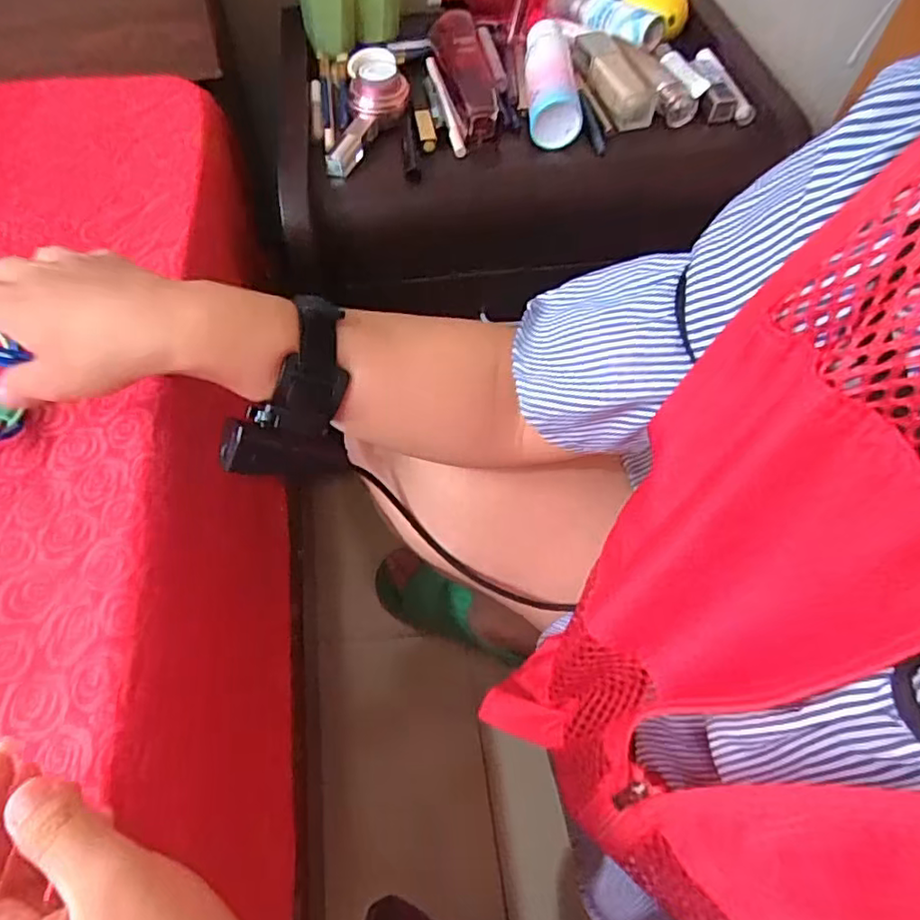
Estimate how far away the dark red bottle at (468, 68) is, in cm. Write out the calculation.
Endpoints: (446, 11), (488, 139)
True span ≈ 13.2 cm
Span in pixels = √((488 - 446)² + (139 - 11)²) = 135 px
Focal length ≈ 620 px
Depth = focal length · true span / span in pixels = 620 · 13.2 / 135 = 60.6 cm
